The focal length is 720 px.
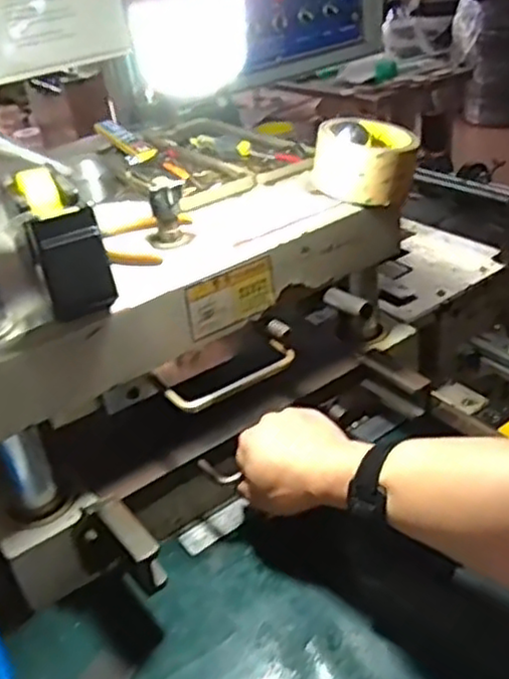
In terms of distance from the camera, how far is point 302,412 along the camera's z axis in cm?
61.2

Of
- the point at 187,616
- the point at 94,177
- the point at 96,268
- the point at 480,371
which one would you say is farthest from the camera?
the point at 480,371

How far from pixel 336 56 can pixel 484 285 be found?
0.60 m

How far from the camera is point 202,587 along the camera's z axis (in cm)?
58.8

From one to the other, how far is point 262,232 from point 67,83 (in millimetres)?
2362

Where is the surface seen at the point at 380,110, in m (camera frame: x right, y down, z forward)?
(0.487, -0.884, 2.750)

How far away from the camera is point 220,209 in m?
0.66

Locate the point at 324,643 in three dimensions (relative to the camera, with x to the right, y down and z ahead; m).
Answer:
(0.052, 0.223, 0.531)

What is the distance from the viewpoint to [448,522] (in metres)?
0.43

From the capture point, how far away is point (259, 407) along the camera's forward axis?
25.87 inches

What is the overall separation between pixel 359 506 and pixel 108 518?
196 mm

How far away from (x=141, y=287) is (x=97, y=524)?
188 mm

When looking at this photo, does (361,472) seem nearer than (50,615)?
Yes

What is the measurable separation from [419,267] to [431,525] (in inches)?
19.31

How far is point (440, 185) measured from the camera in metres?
1.01

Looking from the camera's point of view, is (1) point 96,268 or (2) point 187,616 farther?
(2) point 187,616

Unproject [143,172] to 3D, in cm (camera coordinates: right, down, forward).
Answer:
(-11.5, -17.4, 75.0)

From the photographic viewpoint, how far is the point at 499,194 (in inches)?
37.35

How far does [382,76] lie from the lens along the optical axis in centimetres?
267.8

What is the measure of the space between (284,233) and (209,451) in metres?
0.20

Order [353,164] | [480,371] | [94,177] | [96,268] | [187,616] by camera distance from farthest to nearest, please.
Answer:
[480,371] > [94,177] > [353,164] > [187,616] > [96,268]

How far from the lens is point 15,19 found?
0.90 metres

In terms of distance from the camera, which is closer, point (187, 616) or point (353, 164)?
point (187, 616)
